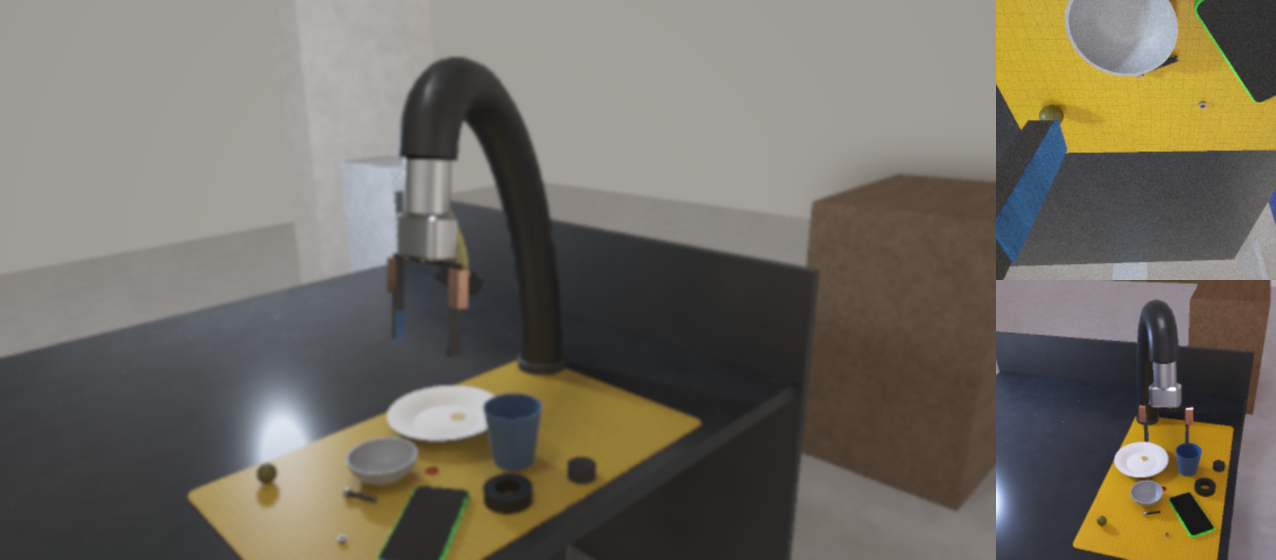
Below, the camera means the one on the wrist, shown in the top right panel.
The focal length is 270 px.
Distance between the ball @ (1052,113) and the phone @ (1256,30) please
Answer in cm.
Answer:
24.3 cm
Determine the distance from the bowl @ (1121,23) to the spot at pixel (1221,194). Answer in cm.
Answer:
38.1 cm
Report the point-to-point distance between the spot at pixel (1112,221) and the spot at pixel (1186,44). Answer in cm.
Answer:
44.5 cm
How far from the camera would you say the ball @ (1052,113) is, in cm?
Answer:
32.9 cm
